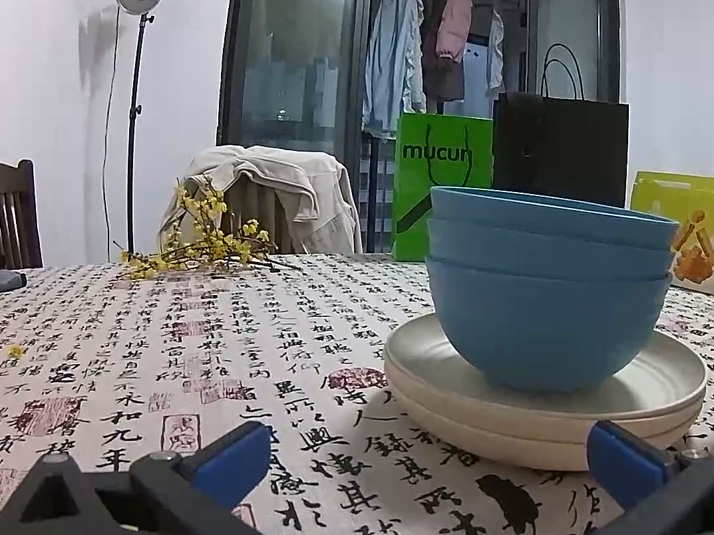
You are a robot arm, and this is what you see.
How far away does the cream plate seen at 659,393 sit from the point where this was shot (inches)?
Somewhere near 11.5 inches.
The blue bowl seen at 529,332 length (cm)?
12.3 centimeters end to end.
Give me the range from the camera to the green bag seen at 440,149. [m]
I'd estimate 0.897 meters.
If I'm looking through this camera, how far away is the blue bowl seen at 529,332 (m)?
It's about 0.254 meters away.
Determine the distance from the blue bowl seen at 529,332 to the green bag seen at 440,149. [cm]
Looks like 71.0 centimeters.
